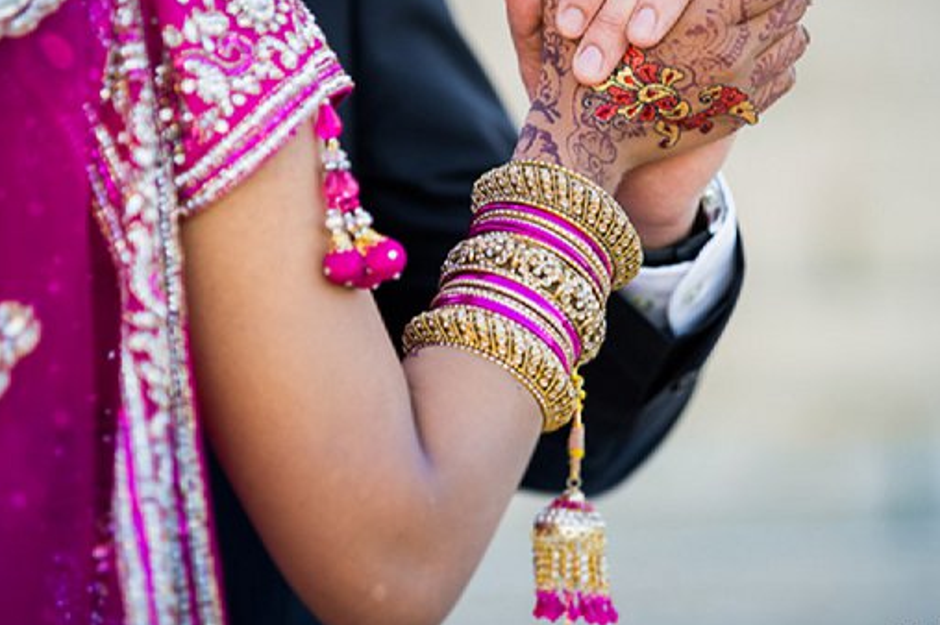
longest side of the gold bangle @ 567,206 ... 71 millimetres
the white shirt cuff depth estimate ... 1136 millimetres
